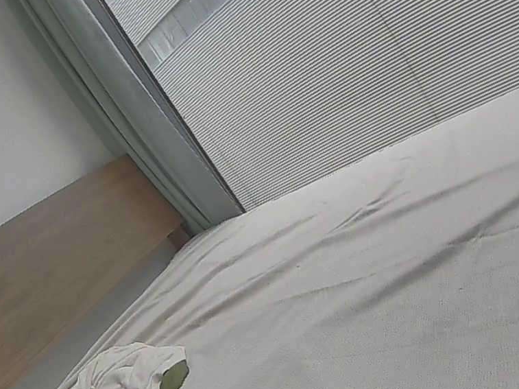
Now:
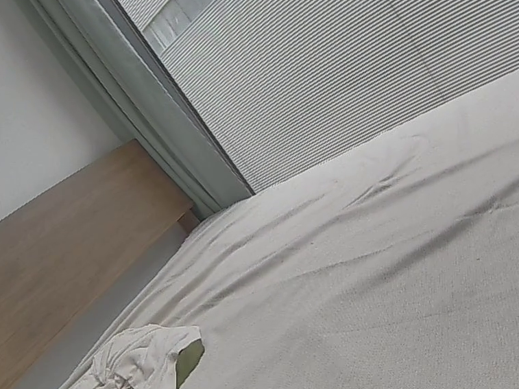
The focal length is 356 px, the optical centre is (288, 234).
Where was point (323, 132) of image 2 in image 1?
[314, 152]
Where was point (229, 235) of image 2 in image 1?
[218, 253]
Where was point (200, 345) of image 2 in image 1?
[184, 366]
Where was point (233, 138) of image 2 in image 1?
[225, 155]
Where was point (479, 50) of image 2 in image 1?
[470, 73]
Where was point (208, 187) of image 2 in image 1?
[199, 204]
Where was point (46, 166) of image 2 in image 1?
[37, 178]
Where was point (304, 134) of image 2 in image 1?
[295, 152]
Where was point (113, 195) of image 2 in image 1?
[103, 210]
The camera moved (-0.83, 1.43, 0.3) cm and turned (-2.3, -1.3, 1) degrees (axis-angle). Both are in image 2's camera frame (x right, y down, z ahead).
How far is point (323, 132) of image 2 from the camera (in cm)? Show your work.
Same point in image 1: (314, 152)
Lens distortion: small
With the camera's turn undone = (314, 152) rotated by (2.3, 1.3, -1) degrees = (321, 136)
Parallax in y = 136 − 132 = 4 px, too small to triangulate
Depth ≈ 128.4 cm
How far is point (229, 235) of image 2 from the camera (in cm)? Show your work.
Same point in image 1: (218, 253)
Lens distortion: small
With the camera's turn undone = (218, 253) rotated by (2.3, 1.3, -1) degrees = (227, 240)
Parallax in y = 240 − 235 = 5 px, too small to triangulate
Depth ≈ 108.3 cm
